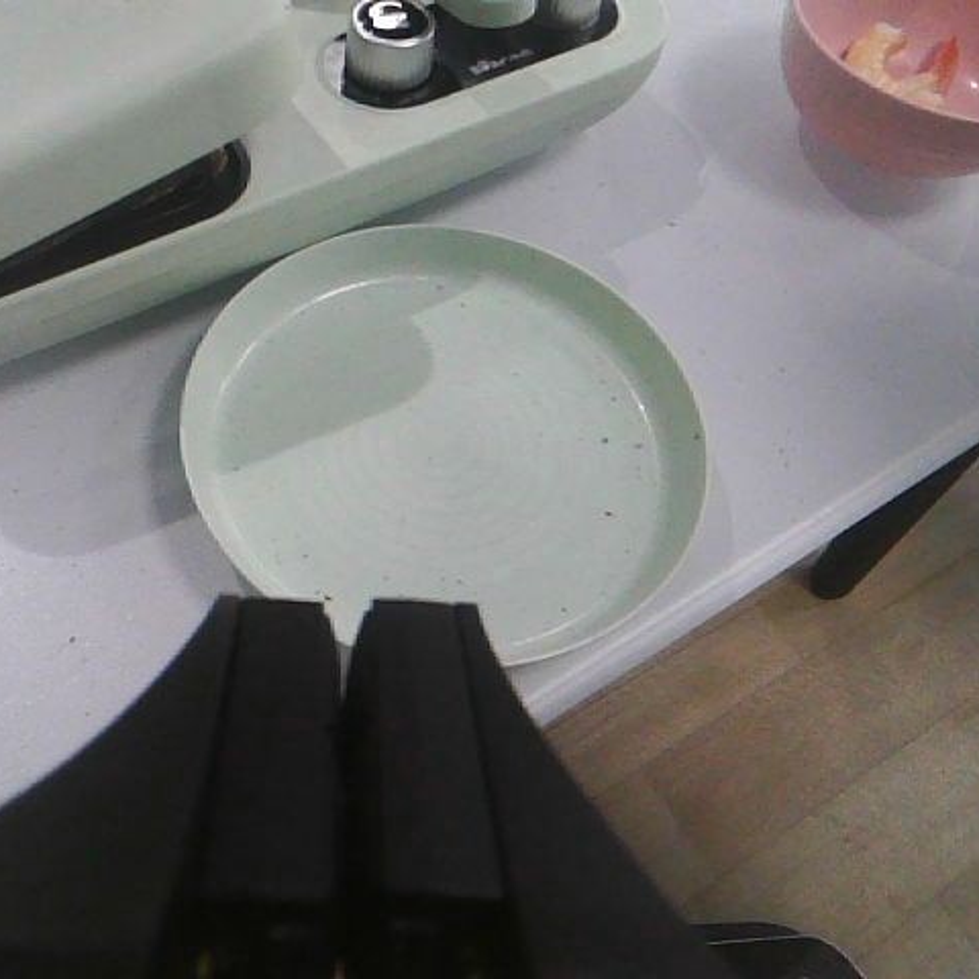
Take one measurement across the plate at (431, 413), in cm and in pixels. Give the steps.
Real span ~ 18.3 cm
Edge pixels: (181, 411), (706, 471)
Span in the image = sqrt((706 - 181)**2 + (471 - 411)**2) = 528 px
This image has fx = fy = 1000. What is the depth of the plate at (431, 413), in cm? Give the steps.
Distance = focal length * real span / span in the image = 1000 * 18.3 / 528 = 34.7 cm
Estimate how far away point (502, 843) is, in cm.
7.6
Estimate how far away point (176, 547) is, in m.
0.340
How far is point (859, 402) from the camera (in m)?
0.391
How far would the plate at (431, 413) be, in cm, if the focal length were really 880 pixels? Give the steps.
Distance = focal length * real span / span in the image = 880 * 18.3 / 528 = 30.5 cm
